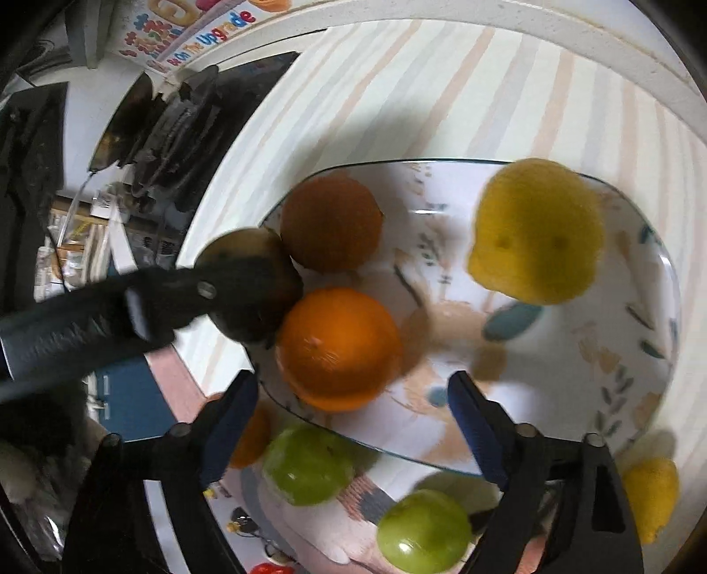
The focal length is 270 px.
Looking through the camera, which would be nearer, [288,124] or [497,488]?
[497,488]

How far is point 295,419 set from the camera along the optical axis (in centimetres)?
18.8

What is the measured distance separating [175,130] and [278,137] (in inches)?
11.38

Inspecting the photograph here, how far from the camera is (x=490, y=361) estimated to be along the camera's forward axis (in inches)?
5.02

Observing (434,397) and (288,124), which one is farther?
(288,124)

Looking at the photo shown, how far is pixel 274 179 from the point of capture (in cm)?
22.4

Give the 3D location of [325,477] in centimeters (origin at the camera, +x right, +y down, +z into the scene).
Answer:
(-1.4, 9.8, 12.8)

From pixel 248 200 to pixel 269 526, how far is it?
32.6cm

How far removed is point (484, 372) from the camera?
0.421ft

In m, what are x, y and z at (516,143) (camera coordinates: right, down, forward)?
(0.108, -0.103, 0.132)

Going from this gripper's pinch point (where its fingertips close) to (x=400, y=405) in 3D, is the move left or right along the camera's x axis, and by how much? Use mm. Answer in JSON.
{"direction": "right", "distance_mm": 26}

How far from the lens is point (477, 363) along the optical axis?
0.429 feet

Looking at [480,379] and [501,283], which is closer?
[501,283]

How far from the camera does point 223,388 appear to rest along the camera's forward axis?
23.0cm

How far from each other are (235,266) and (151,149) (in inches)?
18.87

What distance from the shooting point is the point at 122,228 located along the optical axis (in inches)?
19.00

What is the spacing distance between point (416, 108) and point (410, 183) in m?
0.08

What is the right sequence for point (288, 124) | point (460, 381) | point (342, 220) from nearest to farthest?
point (460, 381), point (342, 220), point (288, 124)

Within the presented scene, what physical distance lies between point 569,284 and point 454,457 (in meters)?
0.10

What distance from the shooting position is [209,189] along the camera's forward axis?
277 millimetres

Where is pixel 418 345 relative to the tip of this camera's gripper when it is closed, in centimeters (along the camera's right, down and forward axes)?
(3.6, -1.2, 1.8)

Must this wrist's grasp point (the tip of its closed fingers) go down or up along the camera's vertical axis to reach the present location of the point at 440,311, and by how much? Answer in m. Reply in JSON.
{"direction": "up", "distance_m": 0.030}

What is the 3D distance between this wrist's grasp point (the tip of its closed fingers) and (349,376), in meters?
0.01

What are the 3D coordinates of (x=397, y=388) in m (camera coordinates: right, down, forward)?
(0.026, 0.050, 0.148)

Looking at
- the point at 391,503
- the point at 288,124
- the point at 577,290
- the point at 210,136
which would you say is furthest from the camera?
the point at 210,136

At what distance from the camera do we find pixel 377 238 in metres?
0.15

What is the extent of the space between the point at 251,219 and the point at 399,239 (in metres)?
0.15
